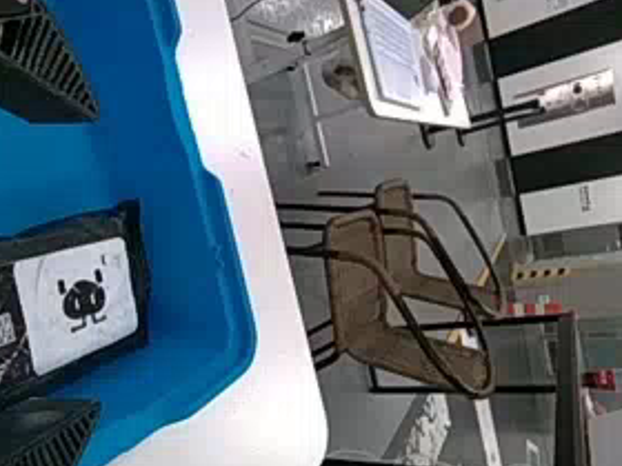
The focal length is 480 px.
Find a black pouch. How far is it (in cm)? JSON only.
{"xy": [7, 311], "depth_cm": 20.9}
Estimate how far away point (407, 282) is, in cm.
183.2
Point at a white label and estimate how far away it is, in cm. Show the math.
Pixel: (74, 282)
Endpoints: (68, 251), (89, 350)
Apparent size = sqrt((89 - 68)^2 + (350 - 251)^2) = 101 px
Actual size ≈ 5.2 cm
Distance from the camera = focal length * actual size / apparent size = 480 * 5.2 / 101 = 24.7 cm
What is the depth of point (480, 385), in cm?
132.6
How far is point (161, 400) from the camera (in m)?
0.239
